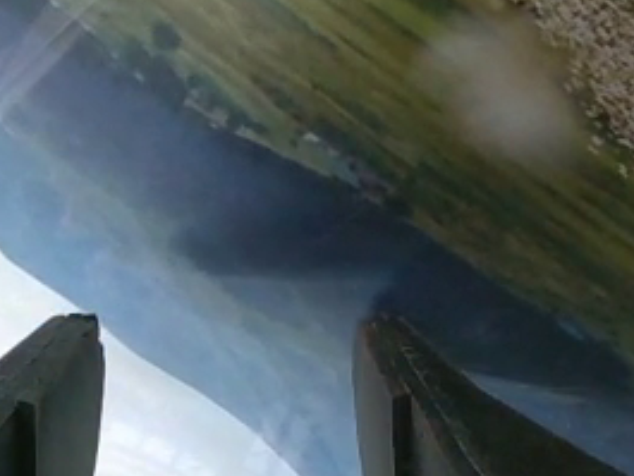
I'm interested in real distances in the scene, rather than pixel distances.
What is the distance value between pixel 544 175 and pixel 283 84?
1.34 inches

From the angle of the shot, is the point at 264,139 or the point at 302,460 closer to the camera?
the point at 264,139

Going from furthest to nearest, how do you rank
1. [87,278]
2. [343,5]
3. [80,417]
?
1. [87,278]
2. [80,417]
3. [343,5]

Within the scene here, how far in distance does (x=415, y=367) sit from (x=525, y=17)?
43mm

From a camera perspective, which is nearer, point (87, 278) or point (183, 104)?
point (183, 104)

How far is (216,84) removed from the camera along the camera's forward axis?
123 millimetres

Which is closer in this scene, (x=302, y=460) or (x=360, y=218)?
(x=360, y=218)

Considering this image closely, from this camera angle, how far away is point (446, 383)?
10.9cm

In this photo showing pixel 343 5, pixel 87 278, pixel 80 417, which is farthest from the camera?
pixel 87 278

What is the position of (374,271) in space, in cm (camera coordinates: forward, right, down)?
(13.4, 0.8, 0.5)

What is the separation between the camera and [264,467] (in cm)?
18.0

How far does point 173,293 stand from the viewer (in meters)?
0.156

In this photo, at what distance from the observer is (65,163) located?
146 millimetres

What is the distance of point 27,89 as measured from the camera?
13.8cm

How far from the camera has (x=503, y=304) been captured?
12.9 centimetres

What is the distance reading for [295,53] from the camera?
115 mm

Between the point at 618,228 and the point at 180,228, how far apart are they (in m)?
0.065

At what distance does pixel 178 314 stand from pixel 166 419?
33 mm

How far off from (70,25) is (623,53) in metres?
0.072

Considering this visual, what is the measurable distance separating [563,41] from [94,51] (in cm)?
6.3

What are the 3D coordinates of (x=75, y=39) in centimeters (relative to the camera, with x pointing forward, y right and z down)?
(12.8, -3.3, -2.7)

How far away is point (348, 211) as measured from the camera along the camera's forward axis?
129mm

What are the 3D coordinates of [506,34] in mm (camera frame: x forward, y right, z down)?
(103, 20, -22)
